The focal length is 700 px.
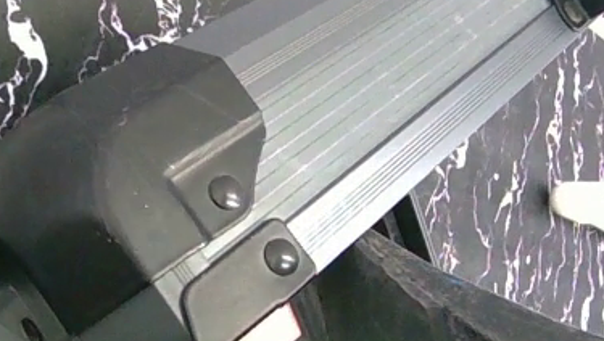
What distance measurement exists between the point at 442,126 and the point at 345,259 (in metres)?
0.037

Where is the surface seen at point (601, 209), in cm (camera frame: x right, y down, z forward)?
(26.2, 3.4, 69.9)

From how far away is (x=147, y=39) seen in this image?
390mm

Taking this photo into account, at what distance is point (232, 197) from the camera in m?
0.110

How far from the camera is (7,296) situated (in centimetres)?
11.4

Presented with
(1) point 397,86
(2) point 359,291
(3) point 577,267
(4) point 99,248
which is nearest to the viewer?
(4) point 99,248

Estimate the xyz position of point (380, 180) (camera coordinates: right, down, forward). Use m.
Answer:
(0.014, 0.002, 0.135)

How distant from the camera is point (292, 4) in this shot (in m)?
0.142

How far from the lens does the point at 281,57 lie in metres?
0.131

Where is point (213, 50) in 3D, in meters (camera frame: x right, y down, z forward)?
(-0.016, -0.022, 0.127)

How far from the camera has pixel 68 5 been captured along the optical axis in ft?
1.155

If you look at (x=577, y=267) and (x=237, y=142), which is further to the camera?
(x=577, y=267)

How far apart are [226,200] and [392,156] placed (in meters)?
0.041

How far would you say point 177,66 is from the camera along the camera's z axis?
0.116m

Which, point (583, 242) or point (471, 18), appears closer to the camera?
point (471, 18)

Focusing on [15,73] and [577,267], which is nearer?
[15,73]

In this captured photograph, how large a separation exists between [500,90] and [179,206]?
0.087 m

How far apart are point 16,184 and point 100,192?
16 millimetres

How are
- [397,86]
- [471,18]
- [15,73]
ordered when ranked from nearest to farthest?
[397,86], [471,18], [15,73]

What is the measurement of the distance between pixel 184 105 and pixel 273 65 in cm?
2.4

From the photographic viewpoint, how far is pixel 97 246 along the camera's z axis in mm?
100

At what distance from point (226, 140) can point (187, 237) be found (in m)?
0.018

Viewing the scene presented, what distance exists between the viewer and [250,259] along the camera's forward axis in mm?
111
